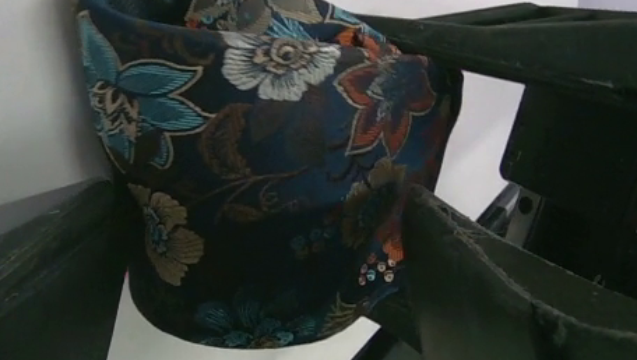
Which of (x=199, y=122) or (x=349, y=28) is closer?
(x=199, y=122)

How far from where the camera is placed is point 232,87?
0.115 meters

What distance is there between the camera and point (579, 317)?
7.2 cm

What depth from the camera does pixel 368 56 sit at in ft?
0.438

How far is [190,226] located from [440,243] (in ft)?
0.165

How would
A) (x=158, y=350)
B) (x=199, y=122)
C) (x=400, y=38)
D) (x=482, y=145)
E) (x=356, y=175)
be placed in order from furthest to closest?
(x=482, y=145) > (x=158, y=350) > (x=400, y=38) > (x=356, y=175) > (x=199, y=122)

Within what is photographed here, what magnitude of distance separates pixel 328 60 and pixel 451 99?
52 mm

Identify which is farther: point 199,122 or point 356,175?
point 356,175

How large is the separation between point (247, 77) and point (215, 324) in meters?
0.056

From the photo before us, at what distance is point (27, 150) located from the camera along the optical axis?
127mm

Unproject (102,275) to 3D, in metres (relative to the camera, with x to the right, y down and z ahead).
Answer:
(-0.045, 0.020, 0.125)

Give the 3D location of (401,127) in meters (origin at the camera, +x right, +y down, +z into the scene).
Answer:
(0.020, -0.013, 0.146)

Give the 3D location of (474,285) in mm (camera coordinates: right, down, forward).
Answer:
(23, 15, 93)

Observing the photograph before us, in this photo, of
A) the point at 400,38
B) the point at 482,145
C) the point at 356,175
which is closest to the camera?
the point at 356,175

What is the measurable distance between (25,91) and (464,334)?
0.098 m

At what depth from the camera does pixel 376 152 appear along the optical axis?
0.141 meters

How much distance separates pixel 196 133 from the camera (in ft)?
0.386

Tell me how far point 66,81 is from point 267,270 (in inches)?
2.42

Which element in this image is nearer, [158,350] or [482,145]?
[158,350]

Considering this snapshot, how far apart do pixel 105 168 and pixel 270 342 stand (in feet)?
0.189

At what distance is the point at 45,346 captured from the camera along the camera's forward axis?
0.320ft

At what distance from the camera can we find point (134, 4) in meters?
0.132

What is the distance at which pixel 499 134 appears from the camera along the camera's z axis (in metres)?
0.485
